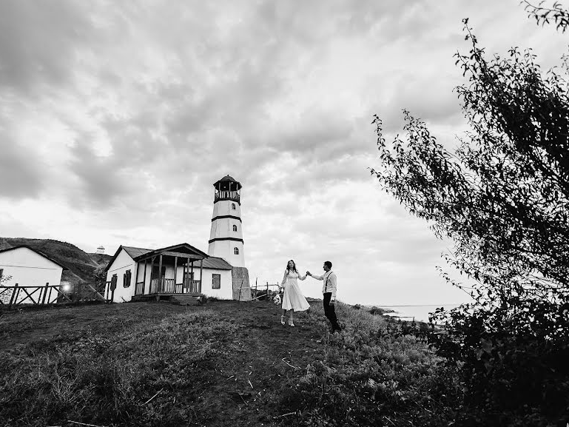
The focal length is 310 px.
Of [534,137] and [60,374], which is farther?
[60,374]

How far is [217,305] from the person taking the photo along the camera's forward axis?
22186 millimetres

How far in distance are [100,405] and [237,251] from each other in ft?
94.9

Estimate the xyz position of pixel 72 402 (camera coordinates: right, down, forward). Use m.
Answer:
(-3.63, 3.25, 5.14)

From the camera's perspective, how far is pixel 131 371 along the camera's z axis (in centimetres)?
610

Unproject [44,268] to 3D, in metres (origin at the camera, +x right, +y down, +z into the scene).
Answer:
(-21.36, 4.89, 26.63)

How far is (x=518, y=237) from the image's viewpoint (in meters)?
3.68

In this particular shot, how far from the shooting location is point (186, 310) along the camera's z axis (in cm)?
1716

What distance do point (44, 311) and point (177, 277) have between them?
445 inches

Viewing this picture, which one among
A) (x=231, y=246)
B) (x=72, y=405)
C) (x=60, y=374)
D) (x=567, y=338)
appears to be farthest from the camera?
(x=231, y=246)

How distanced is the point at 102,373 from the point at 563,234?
7.45 metres

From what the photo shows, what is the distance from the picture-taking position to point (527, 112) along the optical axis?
11.7 feet

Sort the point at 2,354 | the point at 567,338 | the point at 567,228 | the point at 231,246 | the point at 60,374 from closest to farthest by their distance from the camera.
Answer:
the point at 567,338 → the point at 567,228 → the point at 60,374 → the point at 2,354 → the point at 231,246

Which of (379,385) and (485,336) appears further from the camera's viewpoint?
(379,385)

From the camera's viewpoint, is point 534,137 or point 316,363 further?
point 316,363

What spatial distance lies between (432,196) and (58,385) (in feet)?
23.4

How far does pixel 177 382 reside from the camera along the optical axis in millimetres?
6028

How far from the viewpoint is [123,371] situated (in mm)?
6018

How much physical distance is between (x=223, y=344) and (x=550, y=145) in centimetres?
807

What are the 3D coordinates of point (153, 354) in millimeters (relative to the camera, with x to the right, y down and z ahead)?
(-3283, 3517, 7607)

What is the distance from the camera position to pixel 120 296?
27.7m

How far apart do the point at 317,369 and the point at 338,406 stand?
137 cm

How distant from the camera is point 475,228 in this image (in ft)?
12.9
